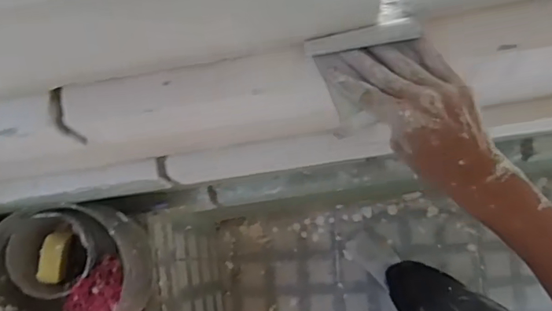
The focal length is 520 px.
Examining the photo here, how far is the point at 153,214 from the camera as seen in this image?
1075mm

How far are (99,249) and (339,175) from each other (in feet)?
1.56

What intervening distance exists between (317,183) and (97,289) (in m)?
0.46

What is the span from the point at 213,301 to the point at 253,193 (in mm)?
511

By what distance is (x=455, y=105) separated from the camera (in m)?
0.43

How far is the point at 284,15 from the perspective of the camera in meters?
0.42

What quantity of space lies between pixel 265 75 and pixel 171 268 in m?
0.72

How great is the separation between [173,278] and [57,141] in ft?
2.13

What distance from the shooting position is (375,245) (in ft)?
4.95

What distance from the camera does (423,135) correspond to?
421mm

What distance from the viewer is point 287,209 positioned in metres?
1.56

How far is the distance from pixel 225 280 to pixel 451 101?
1.22 m

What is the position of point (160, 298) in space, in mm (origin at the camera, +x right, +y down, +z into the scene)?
(-232, 288, 1031)

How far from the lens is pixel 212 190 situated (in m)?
1.08

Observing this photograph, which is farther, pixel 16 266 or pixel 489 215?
pixel 16 266

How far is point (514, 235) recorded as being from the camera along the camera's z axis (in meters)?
0.42

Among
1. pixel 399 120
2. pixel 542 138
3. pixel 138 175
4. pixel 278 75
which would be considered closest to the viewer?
pixel 399 120

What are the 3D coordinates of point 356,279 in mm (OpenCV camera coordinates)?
(235, 361, 1490)

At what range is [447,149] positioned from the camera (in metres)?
0.43

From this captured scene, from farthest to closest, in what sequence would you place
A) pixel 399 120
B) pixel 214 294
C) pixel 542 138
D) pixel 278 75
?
pixel 214 294, pixel 542 138, pixel 278 75, pixel 399 120

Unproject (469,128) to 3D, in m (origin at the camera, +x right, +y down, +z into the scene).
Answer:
(0.159, -0.022, 0.428)

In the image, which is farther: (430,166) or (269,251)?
(269,251)

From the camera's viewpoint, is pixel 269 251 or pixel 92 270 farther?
pixel 269 251
